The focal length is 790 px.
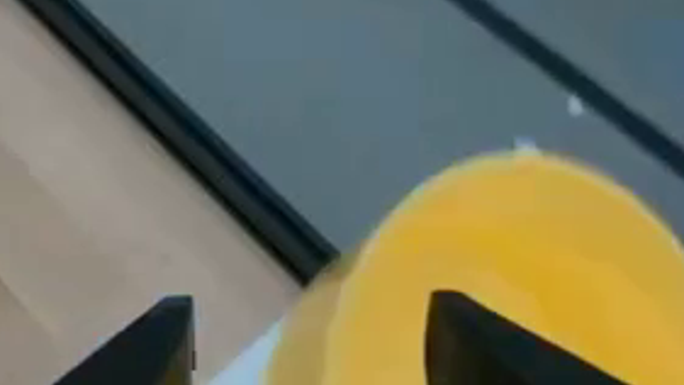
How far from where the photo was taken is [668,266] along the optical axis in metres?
0.207

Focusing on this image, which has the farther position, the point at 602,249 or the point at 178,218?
the point at 178,218

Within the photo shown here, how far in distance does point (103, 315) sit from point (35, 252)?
4.9cm

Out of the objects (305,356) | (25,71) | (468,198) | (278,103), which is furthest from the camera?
(278,103)

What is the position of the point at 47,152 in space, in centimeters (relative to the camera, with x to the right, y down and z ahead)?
(-15.8, -2.2, 40.7)

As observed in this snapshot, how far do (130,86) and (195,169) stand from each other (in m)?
0.060

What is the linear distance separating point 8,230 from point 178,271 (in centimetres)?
8.9

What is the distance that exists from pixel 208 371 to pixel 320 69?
126.4 cm

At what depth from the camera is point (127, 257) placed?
38.4 centimetres

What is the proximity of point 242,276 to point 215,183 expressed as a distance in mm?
51

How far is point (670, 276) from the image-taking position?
20.8 centimetres

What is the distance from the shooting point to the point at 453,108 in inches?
63.11

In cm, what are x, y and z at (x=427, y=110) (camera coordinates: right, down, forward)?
(16.0, -15.9, 158.5)

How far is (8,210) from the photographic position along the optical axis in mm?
384

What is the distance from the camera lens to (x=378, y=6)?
1714 mm

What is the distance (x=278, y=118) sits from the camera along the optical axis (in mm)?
1498

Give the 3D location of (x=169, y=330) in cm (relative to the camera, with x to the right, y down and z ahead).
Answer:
(-2.0, 1.6, 8.9)

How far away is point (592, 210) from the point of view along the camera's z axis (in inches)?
8.13

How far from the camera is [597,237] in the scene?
0.690 ft

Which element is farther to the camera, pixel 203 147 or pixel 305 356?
pixel 203 147

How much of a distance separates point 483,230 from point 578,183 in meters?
0.025

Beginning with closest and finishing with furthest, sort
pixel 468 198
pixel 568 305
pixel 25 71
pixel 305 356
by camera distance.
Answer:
pixel 305 356 → pixel 468 198 → pixel 568 305 → pixel 25 71
